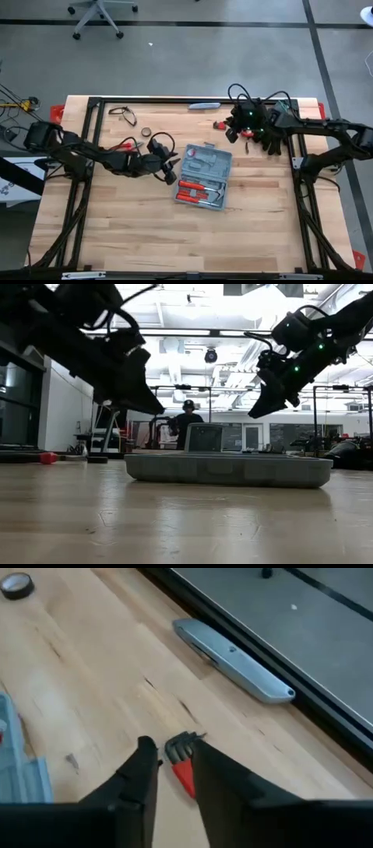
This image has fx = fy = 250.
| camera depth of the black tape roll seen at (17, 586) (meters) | 0.337 |
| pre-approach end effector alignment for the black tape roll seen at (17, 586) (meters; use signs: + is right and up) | (-0.194, 0.091) |
